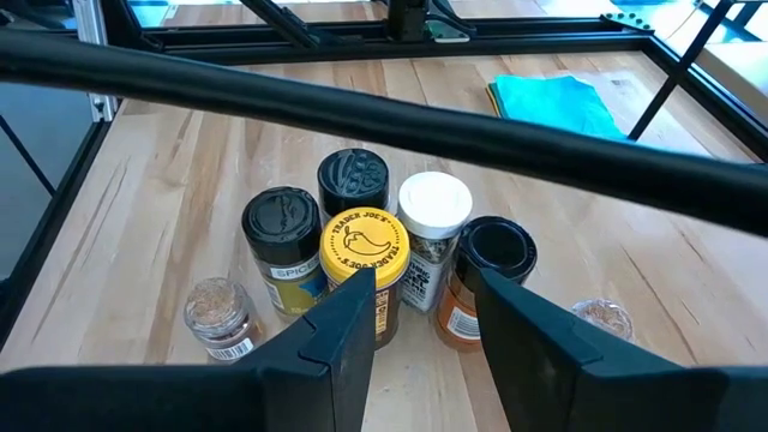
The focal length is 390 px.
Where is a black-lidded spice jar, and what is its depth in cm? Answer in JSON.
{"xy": [353, 173], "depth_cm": 23.8}
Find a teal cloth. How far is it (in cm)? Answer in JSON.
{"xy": [556, 102], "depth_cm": 46.6}
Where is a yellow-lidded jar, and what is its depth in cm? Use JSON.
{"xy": [364, 241], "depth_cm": 20.9}
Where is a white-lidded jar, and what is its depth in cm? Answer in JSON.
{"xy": [433, 197], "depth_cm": 23.3}
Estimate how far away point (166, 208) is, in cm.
35.5
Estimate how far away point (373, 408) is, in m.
0.256
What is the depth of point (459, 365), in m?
0.276
